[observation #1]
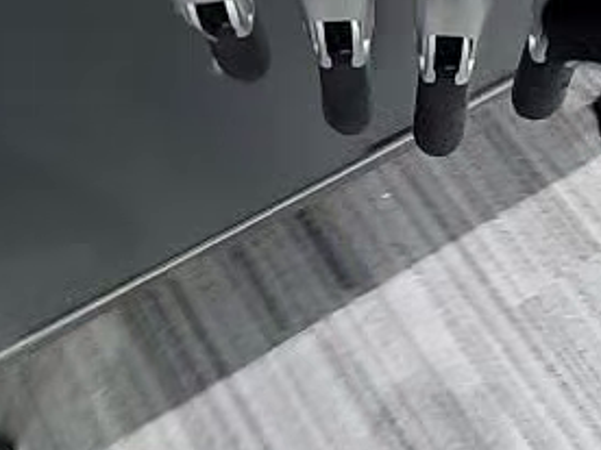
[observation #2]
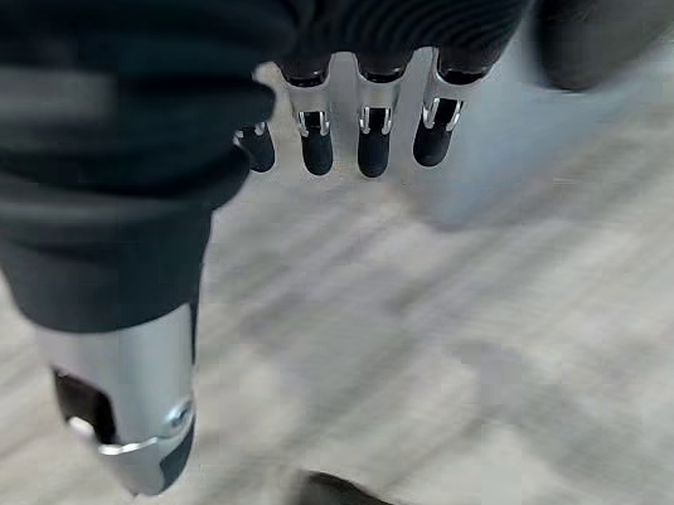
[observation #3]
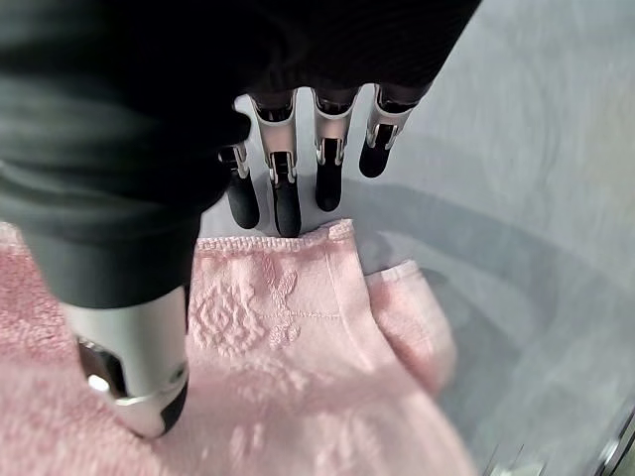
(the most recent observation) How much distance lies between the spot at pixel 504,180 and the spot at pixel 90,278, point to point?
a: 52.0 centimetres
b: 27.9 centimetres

b

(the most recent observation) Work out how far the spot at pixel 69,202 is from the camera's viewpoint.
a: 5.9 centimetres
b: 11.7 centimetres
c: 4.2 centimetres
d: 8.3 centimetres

a

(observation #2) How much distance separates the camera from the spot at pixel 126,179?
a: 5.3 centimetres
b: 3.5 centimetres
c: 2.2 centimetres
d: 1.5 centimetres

a

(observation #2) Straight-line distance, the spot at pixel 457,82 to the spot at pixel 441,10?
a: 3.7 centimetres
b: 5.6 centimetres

b

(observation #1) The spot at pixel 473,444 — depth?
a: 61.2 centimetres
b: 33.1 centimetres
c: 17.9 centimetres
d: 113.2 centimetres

a

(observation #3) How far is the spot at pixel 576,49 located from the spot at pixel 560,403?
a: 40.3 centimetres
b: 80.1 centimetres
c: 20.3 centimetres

a

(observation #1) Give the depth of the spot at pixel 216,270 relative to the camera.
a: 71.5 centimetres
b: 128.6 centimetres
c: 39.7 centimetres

a

